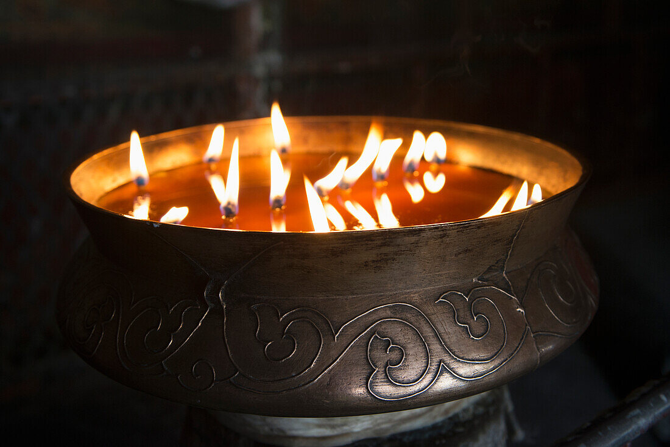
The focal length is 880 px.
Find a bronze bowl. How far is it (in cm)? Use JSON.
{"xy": [326, 285], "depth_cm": 59.7}
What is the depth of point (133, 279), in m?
0.64
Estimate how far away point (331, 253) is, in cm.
58.1
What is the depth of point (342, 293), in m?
0.60
